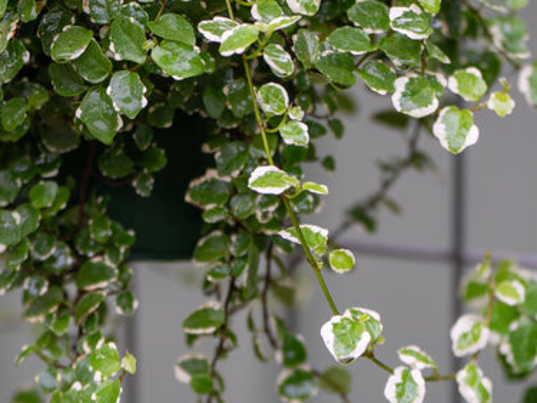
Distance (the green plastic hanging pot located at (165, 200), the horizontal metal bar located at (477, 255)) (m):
0.267
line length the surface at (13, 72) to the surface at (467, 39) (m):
0.233
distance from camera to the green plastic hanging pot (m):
0.947
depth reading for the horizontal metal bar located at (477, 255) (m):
1.147
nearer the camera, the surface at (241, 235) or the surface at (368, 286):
surface at (241, 235)
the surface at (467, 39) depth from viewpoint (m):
0.996
